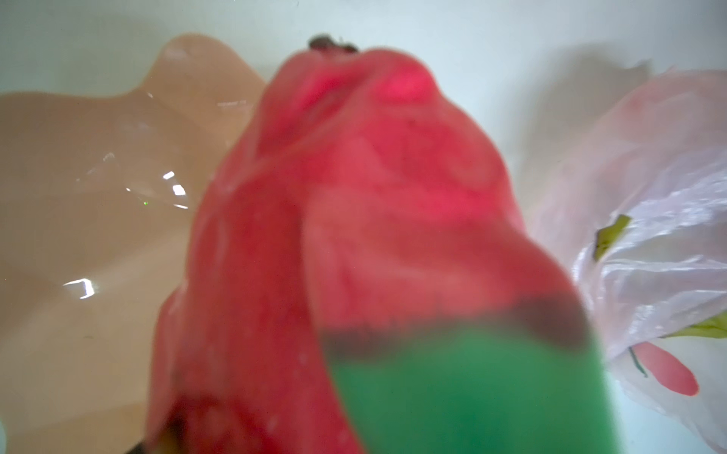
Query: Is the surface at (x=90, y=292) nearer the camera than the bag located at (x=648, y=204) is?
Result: Yes
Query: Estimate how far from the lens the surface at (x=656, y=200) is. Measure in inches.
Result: Roughly 7 in.
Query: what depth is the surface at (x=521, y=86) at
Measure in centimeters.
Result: 29 cm from the camera.
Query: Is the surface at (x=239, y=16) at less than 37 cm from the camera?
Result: Yes
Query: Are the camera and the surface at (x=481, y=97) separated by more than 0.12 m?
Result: Yes
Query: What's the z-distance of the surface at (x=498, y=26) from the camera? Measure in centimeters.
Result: About 29 cm from the camera.
